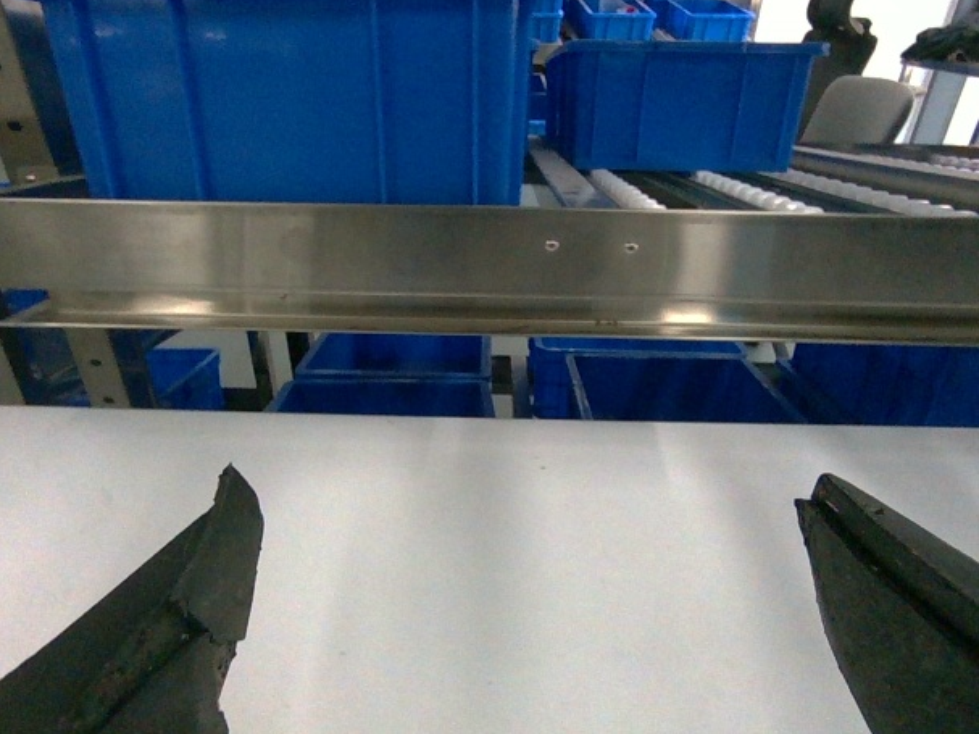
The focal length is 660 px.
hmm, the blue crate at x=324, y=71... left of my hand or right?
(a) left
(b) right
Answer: a
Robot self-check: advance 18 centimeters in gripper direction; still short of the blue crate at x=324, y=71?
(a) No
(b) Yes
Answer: b
